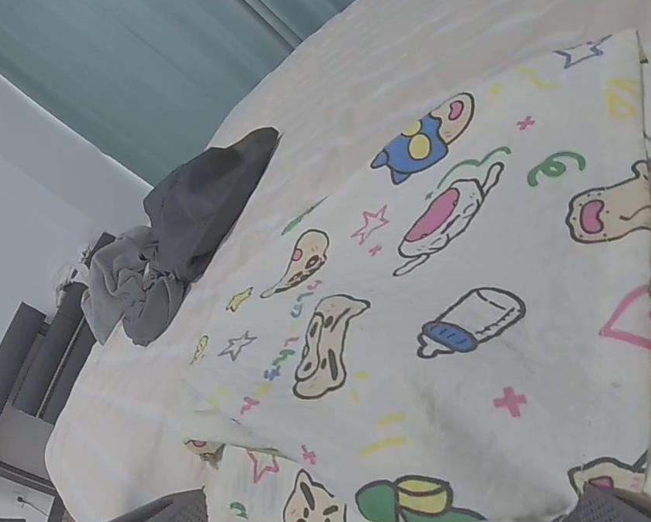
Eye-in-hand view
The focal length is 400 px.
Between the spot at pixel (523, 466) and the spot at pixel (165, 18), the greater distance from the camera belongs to the spot at pixel (165, 18).
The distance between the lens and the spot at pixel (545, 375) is 0.094 meters.
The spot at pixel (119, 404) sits 0.538 meters from the camera.
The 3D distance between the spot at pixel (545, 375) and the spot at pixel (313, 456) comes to 0.082 meters.
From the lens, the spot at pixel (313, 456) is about 0.129 meters away.
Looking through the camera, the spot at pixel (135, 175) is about 2.686 meters away.
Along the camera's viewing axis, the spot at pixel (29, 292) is 2.251 meters out.
